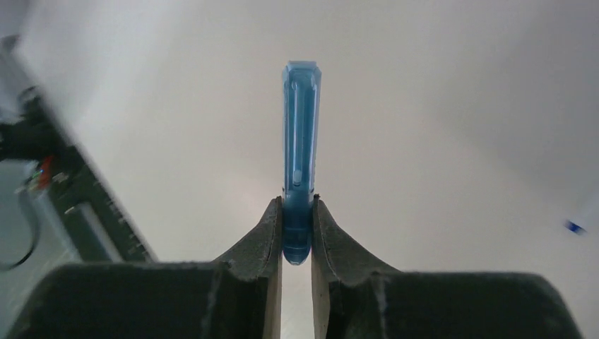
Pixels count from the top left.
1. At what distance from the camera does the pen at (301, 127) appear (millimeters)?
107 mm.
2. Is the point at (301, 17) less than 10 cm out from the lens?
No.
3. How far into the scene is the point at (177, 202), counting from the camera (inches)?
14.9 in.
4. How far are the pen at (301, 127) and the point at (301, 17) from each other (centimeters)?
24.7 cm.
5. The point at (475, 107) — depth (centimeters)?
23.7 cm.
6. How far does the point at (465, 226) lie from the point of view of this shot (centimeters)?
23.8 cm.
